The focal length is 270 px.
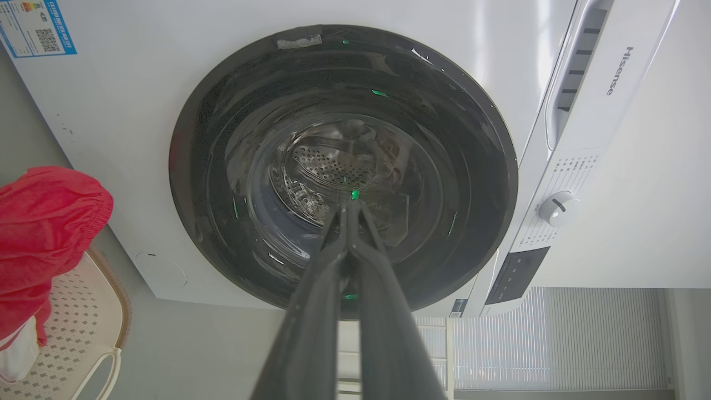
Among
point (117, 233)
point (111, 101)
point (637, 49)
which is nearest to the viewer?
point (637, 49)

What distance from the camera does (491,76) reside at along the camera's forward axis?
32.1cm

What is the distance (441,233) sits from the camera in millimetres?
444

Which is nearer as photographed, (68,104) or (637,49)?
(637,49)

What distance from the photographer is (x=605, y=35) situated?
29.2cm

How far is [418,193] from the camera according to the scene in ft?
1.456

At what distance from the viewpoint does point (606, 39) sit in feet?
0.968

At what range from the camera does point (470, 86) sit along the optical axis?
12.05 inches

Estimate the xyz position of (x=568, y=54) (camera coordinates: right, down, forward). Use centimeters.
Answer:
(25.0, -16.0, 30.7)

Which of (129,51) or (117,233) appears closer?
(129,51)

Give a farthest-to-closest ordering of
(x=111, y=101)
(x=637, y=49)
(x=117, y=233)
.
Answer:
(x=117, y=233)
(x=111, y=101)
(x=637, y=49)

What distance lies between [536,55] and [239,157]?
1.322 ft

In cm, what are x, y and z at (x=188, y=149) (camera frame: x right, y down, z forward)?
(-22.9, -5.8, 37.3)

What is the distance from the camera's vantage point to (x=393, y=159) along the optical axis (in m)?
0.422

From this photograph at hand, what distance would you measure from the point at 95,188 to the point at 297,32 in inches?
12.91

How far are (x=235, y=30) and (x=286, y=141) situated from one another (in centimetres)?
15.5

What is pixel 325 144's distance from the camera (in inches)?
17.09

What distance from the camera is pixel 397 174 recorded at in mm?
440

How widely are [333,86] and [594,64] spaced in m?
0.313

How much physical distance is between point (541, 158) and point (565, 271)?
1.111ft

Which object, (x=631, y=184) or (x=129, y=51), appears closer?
(x=129, y=51)

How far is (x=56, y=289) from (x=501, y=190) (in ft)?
2.204

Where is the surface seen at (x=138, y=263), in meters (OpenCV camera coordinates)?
(-0.475, 0.157, 0.586)
